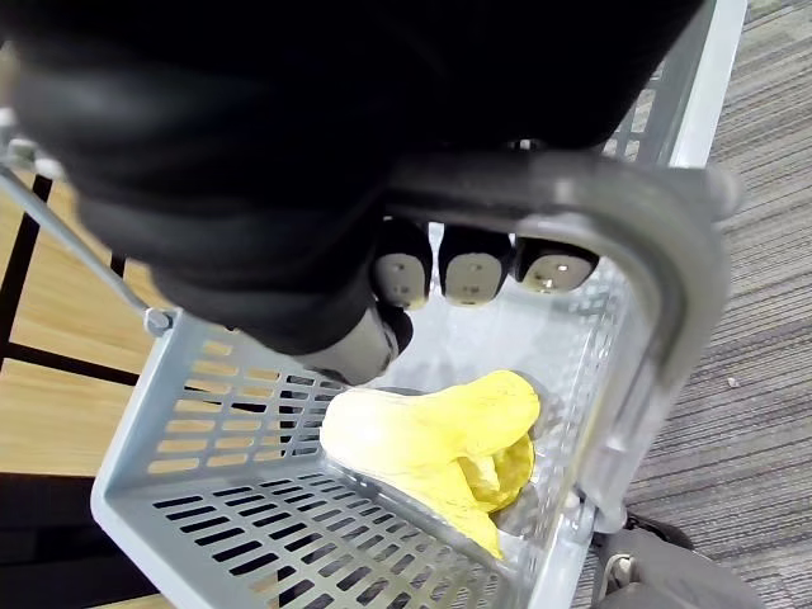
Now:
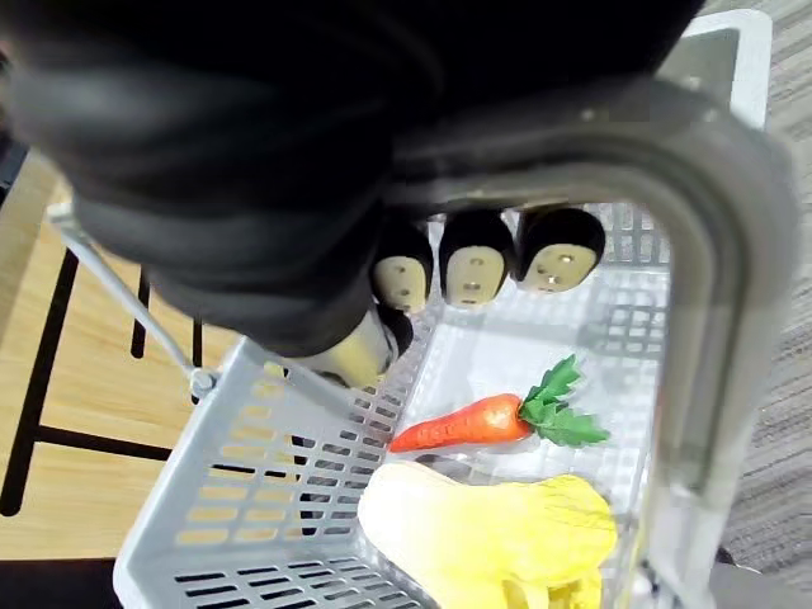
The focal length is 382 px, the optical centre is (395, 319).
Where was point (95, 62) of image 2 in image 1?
on the gripper
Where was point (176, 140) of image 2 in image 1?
on the gripper
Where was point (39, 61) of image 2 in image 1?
on the gripper
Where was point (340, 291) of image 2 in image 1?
on the gripper
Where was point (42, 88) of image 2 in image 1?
on the gripper
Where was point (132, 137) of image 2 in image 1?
on the gripper
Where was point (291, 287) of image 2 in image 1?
on the gripper
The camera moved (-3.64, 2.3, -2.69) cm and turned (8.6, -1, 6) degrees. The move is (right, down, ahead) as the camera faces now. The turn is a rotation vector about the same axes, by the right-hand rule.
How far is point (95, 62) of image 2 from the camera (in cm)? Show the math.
Match in image 1: it moves with the camera, so can't triangulate
Estimated depth: about 3.9 cm
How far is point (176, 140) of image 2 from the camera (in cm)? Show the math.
Match in image 1: it moves with the camera, so can't triangulate
Estimated depth: about 4.4 cm
